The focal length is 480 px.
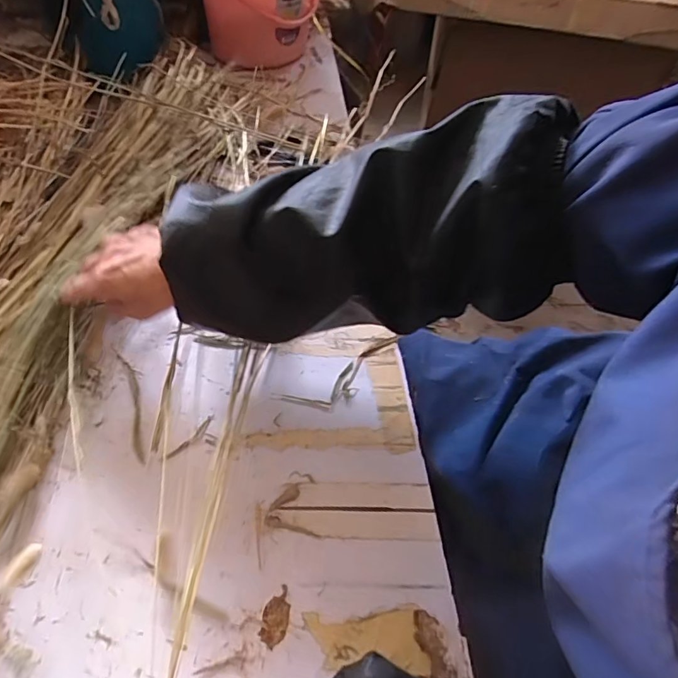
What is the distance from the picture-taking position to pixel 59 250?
0.42 m

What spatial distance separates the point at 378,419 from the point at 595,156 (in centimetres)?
25.1

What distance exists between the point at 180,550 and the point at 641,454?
27.5 cm

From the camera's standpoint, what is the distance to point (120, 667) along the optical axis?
307mm

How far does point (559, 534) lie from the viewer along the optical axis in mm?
226

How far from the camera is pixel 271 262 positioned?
0.31 meters

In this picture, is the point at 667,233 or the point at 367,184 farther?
the point at 367,184

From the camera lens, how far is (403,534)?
0.37m

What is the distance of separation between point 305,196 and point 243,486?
0.22 m

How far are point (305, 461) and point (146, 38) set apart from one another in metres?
0.67

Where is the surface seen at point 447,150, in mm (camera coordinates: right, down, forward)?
(62, -113, 289)

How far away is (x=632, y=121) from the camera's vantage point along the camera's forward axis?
241 millimetres

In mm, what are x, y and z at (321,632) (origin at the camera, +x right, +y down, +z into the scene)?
(-16, 187, 332)

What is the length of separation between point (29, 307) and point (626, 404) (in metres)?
0.43

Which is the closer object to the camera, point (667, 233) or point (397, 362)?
point (667, 233)

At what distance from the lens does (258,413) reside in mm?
411

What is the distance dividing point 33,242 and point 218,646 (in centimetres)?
40.0

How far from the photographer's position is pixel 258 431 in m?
0.40

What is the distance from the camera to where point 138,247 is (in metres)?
0.36

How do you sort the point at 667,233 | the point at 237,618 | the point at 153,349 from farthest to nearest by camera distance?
1. the point at 153,349
2. the point at 237,618
3. the point at 667,233

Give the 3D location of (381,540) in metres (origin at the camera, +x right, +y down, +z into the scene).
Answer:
(0.025, 0.141, 0.368)

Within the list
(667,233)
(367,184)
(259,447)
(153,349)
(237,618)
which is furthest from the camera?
(153,349)

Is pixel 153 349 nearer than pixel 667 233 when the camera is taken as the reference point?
No
